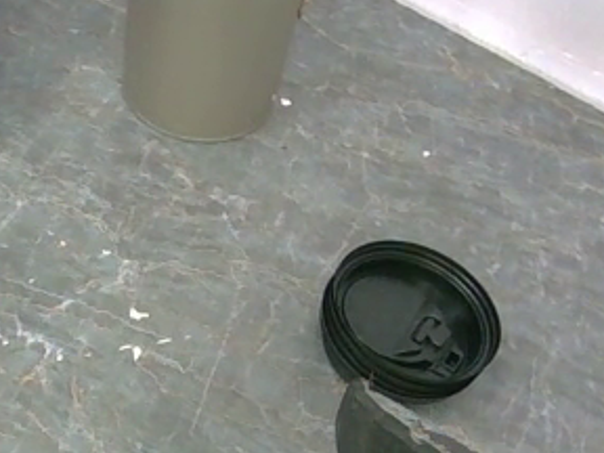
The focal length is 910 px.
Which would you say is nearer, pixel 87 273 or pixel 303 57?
pixel 87 273

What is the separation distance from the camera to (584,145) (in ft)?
2.20

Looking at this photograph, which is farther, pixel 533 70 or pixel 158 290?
pixel 533 70

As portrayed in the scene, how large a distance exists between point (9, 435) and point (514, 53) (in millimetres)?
465

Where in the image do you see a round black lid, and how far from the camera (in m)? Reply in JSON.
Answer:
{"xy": [407, 321], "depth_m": 0.514}

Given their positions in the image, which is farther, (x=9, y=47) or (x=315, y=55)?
(x=315, y=55)

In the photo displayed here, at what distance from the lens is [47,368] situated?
469mm

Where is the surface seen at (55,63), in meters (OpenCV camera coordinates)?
(-0.170, -0.113, 0.616)

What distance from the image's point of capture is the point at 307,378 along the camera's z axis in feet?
1.65

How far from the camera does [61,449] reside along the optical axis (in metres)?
0.44

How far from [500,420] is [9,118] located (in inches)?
13.72

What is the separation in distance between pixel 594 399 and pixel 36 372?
1.007 feet

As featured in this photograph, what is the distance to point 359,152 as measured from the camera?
24.51 inches

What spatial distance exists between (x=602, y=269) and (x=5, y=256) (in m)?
0.36

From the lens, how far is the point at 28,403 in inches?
17.86

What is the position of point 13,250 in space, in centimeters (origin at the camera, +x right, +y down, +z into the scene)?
(-16.8, 1.3, 51.2)

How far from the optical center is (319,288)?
54.4cm

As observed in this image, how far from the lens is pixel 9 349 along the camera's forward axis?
0.47m
